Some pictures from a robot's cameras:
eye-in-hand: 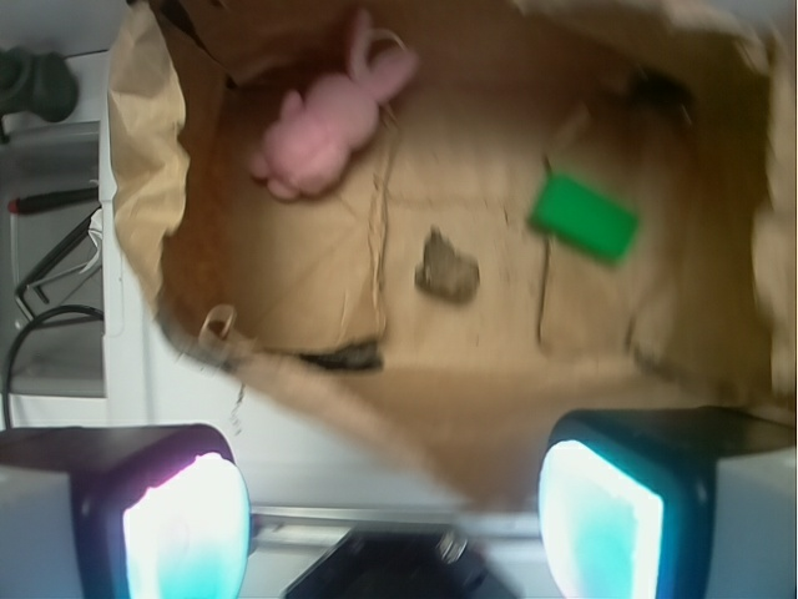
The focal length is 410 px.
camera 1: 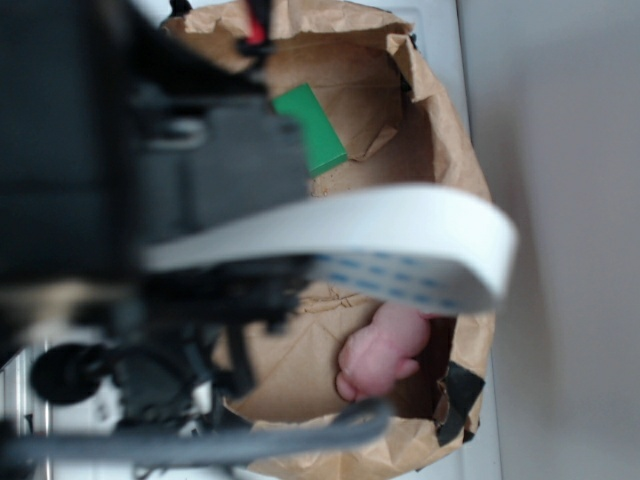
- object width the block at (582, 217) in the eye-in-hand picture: 39 mm
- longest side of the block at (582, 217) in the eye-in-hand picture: 68 mm
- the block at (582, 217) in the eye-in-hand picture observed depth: 259 mm
